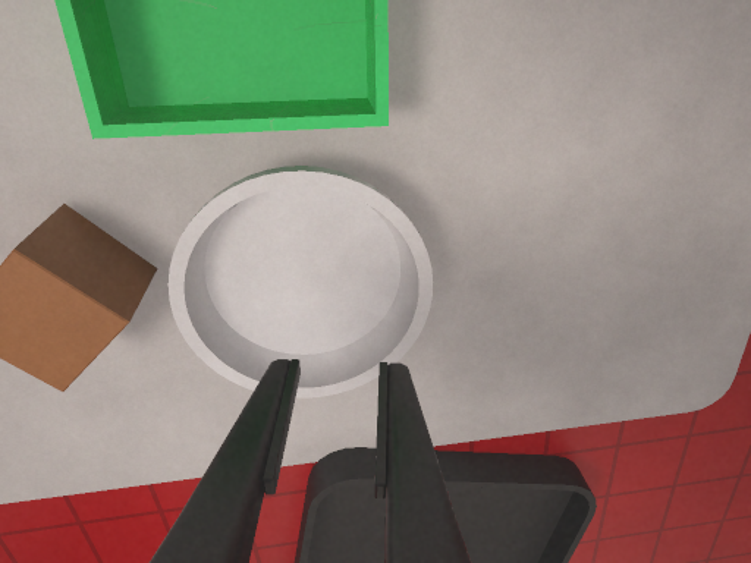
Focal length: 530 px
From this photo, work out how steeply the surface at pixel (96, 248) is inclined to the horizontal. About 90 deg.
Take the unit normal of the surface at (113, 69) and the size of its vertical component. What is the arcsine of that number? About 1 deg.
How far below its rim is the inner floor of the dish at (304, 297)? About 0.6in.
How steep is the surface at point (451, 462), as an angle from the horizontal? About 90 deg.
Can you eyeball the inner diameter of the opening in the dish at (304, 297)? About 3.0in.
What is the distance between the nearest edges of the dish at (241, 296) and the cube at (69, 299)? About 0.3in.
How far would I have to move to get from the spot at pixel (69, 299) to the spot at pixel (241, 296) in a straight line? About 2.2in.
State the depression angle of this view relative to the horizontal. About 60 deg.
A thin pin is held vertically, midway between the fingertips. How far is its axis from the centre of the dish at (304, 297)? About 0.5in.
